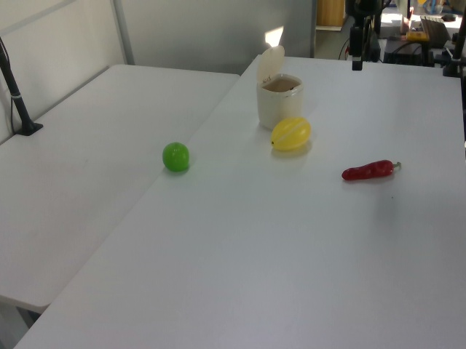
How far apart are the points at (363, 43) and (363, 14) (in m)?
0.061
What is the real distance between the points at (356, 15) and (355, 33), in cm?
4.2
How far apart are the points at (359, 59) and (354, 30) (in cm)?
7.3
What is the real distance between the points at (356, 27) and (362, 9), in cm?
3.9
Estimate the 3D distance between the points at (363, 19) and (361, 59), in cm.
8.5
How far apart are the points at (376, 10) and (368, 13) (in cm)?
2.0
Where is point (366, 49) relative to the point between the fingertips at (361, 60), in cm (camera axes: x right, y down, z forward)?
1.8, -3.3, 2.1
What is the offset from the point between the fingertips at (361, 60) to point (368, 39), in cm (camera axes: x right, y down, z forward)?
1.9, -5.1, 0.6
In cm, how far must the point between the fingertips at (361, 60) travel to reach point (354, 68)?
5.5
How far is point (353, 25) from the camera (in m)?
0.967
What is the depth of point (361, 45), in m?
0.933
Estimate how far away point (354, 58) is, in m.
0.974
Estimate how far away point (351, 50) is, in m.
0.947
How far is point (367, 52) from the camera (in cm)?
105.5
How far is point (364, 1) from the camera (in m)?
0.910
